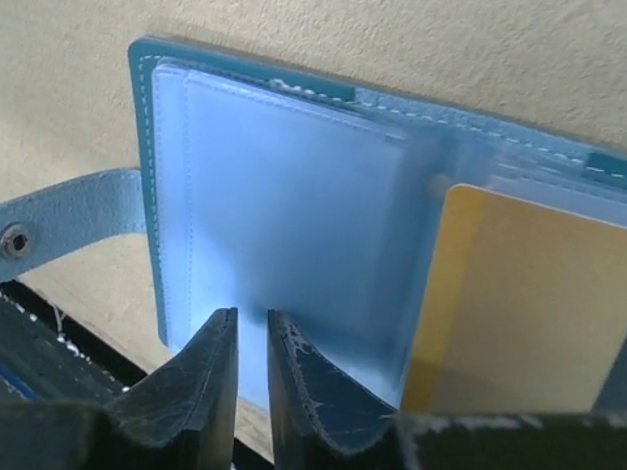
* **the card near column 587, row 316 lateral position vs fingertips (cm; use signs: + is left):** -6.0
